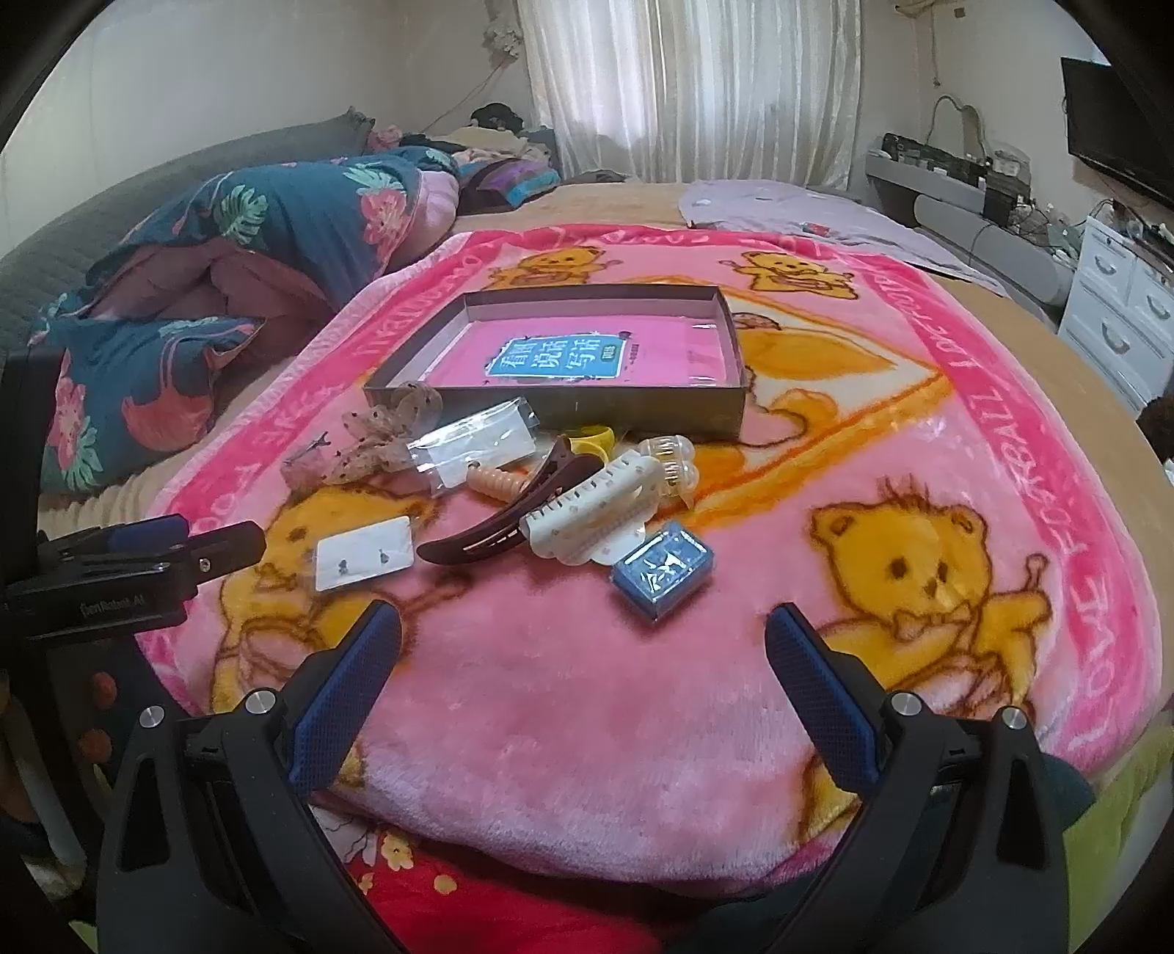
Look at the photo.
Would a 20 mm gap between the fingers be wide enough for the small blue case near column 670, row 564? Reply YES or NO. -> NO.
Quick one: is the small blue case near column 670, row 564 farther from the lens than the lilac garment near column 837, row 213, or closer? -> closer
In the photo, compared with the lilac garment near column 837, row 213, is the small blue case near column 670, row 564 down or up? -> down
Horizontally speaking, does the lilac garment near column 837, row 213 need to move left or right to be in the middle of the image? -> left
